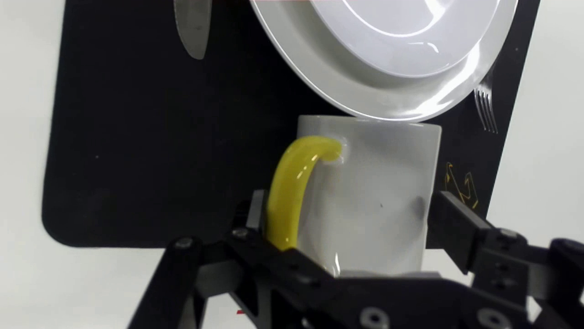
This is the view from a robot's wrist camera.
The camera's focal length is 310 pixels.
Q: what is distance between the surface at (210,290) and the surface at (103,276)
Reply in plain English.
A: The distance of the surface at (210,290) from the surface at (103,276) is about 110 millimeters.
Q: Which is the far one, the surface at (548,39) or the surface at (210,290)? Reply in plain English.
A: Of the surface at (548,39) and the surface at (210,290), the one sitting further away is the surface at (548,39).
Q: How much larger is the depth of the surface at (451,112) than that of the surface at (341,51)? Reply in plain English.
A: The front-to-back separation from the surface at (341,51) back to the surface at (451,112) is 87 millimeters.
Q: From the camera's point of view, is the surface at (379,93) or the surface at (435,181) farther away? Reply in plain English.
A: Between the surface at (435,181) and the surface at (379,93), the object deeper in the scene is the surface at (435,181).
